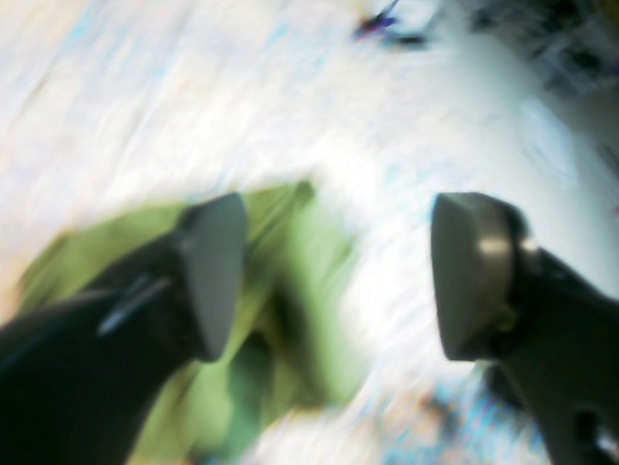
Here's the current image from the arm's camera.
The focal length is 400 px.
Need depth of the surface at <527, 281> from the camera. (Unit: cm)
6.9
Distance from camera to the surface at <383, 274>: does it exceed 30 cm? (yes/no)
yes
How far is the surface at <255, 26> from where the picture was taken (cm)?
49.8
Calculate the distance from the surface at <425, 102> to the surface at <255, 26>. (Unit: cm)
27.2
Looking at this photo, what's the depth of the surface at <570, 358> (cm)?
6.2
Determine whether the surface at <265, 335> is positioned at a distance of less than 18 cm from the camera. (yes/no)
no
